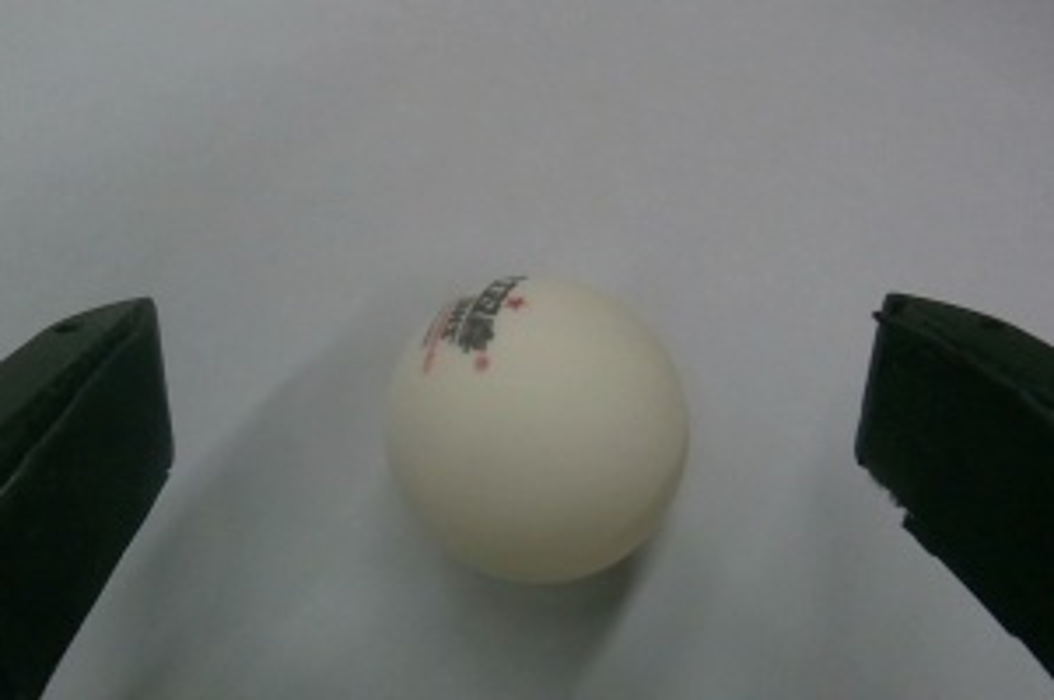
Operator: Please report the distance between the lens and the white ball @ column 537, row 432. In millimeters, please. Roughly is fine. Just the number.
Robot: 87
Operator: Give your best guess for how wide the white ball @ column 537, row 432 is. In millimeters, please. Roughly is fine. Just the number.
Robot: 38
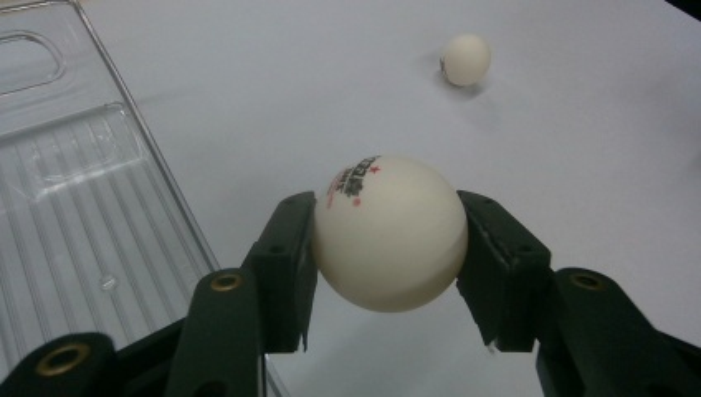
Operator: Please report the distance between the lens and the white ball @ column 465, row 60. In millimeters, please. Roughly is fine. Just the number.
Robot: 279
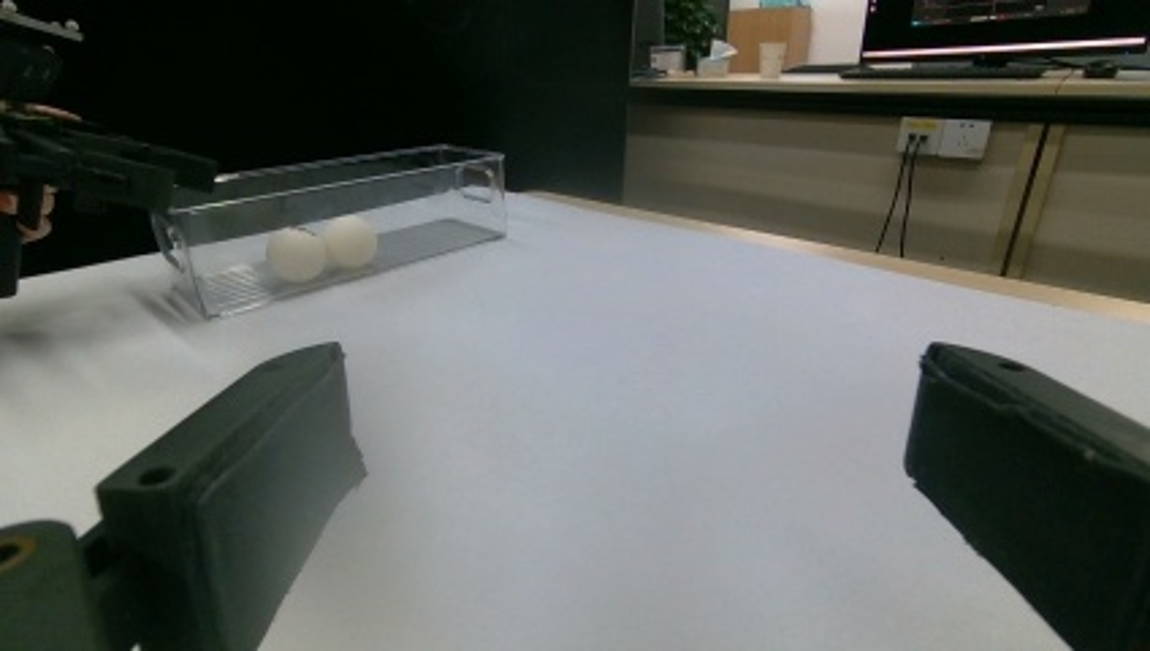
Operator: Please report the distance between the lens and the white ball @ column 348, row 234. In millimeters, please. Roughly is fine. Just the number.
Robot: 419
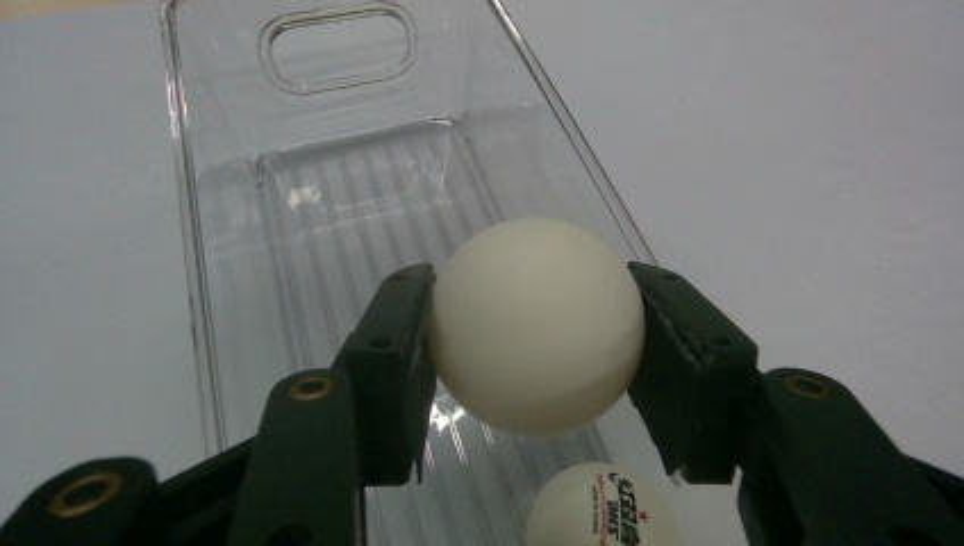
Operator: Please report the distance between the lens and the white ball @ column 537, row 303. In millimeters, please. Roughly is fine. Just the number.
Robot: 71
